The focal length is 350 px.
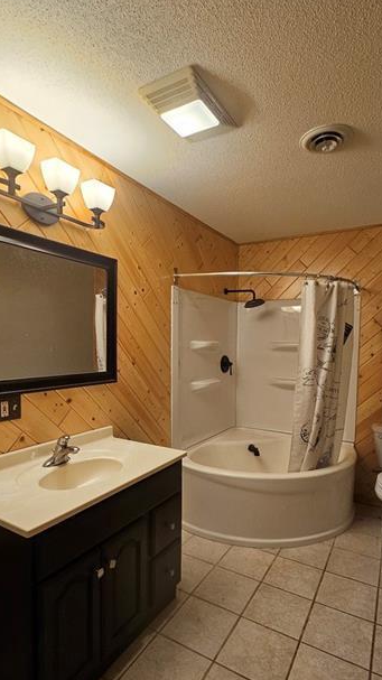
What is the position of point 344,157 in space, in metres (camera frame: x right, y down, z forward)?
(0.84, -0.99, 1.96)

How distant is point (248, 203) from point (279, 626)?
2586mm

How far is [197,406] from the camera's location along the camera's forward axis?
9.61ft

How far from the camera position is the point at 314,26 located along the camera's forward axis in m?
1.20

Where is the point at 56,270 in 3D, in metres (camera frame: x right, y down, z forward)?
(-0.67, -0.34, 1.78)

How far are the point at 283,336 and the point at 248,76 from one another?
7.40ft

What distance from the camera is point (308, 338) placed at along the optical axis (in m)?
2.41

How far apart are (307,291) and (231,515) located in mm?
1626

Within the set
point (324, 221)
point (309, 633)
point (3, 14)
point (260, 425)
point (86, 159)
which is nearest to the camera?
point (3, 14)

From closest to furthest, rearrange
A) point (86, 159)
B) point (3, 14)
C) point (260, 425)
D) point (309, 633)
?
1. point (3, 14)
2. point (309, 633)
3. point (86, 159)
4. point (260, 425)

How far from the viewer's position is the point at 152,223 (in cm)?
244

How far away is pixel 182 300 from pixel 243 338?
3.54 ft

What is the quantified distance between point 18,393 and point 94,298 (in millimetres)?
665

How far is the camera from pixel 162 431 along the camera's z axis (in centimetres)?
251

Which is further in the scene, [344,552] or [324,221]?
[324,221]

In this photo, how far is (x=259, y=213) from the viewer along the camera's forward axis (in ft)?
9.12

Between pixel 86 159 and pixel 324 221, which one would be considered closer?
pixel 86 159

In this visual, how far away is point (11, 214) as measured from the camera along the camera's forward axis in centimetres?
161

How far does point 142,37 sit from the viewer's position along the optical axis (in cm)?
127

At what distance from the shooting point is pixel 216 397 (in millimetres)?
3208

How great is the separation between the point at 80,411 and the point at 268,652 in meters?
1.43

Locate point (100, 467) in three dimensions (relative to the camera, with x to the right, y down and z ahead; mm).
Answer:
(-441, 627, 1657)

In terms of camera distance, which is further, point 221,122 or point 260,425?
point 260,425
